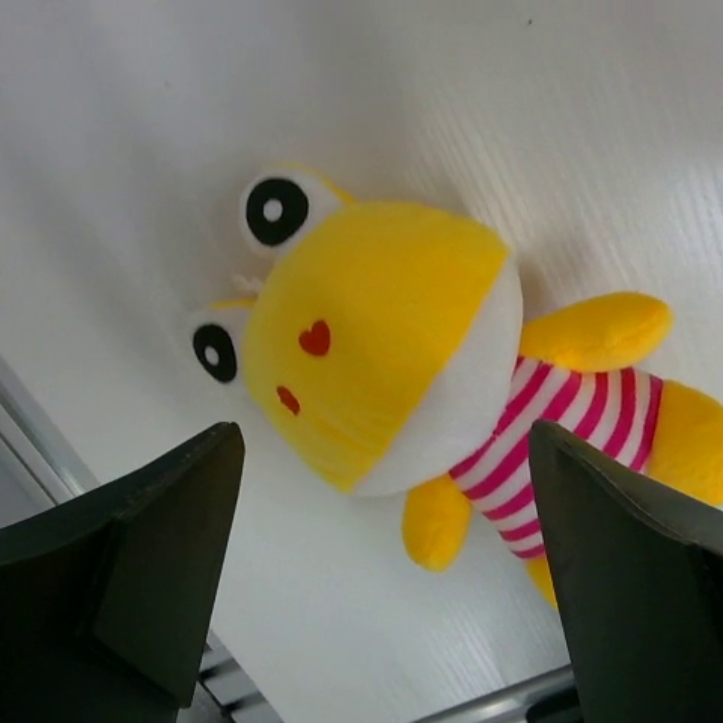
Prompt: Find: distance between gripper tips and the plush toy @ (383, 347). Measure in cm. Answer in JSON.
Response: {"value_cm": 3.7}

